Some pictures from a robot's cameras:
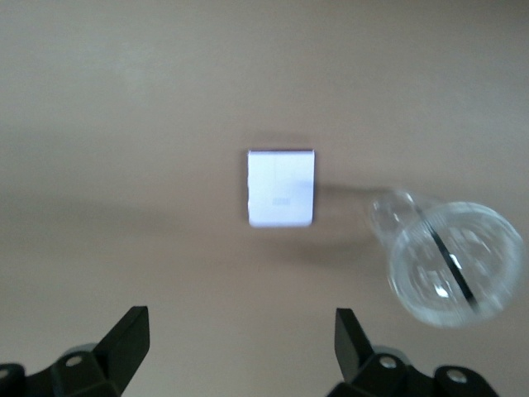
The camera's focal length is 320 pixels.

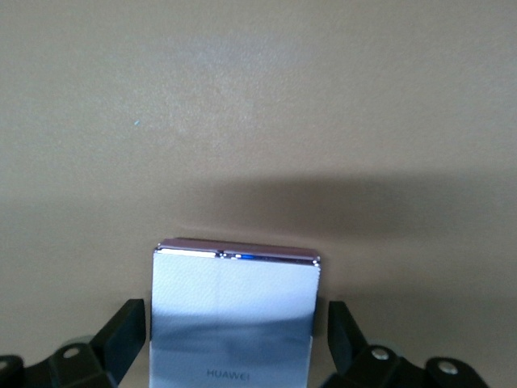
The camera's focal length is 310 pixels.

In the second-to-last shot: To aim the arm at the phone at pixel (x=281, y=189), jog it 1.2 inches right and 1.8 inches up.
